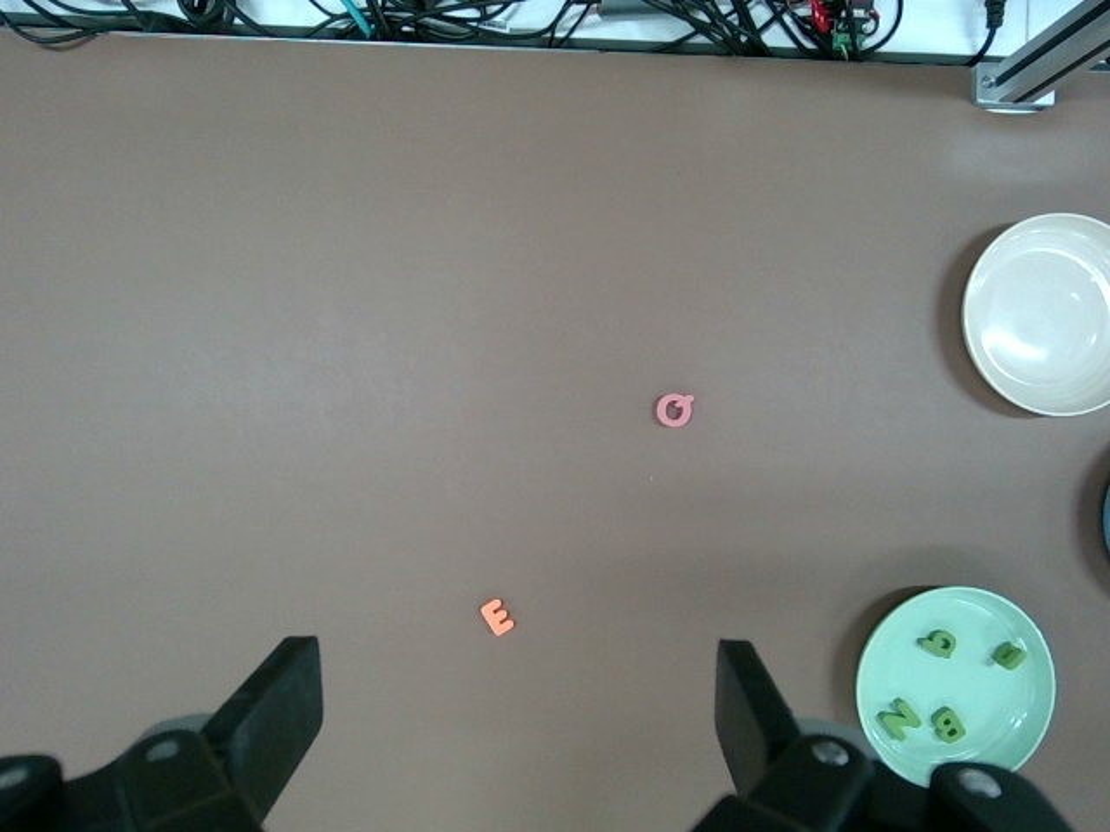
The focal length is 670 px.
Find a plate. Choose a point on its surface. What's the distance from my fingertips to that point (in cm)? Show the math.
Where the fingertips would meet: pixel (518, 677), depth: about 16.4 cm
Plate: pixel (1003, 706), depth: about 66.8 cm
Ahead = object depth - fingertip depth = 66.8 - 16.4 = 50.4 cm
Right of the fingertips: about 45.4 cm
Down from the fingertips: about 22.2 cm
Total distance = sqrt(ahead^2 + right^2 + down^2) = sqrt(50.4^2 + 45.4^2 + 22.2^2) = 71.4 cm
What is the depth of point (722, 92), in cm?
66.2
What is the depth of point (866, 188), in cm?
67.0
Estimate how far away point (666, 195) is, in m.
0.658
